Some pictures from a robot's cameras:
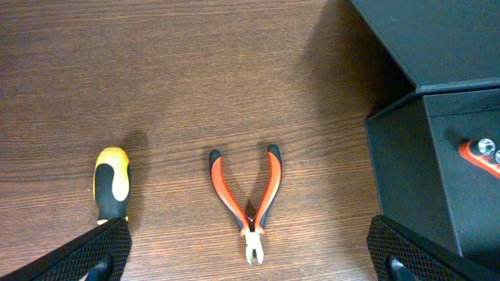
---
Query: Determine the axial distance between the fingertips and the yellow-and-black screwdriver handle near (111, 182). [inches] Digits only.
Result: 4.1
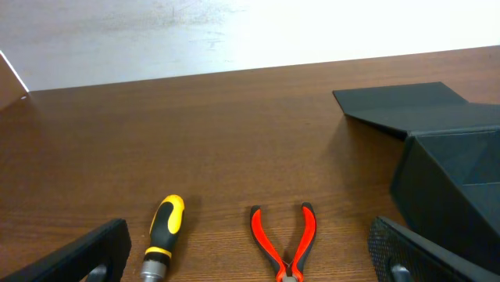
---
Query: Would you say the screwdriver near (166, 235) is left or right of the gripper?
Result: left
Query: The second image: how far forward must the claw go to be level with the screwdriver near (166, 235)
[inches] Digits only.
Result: 4.3
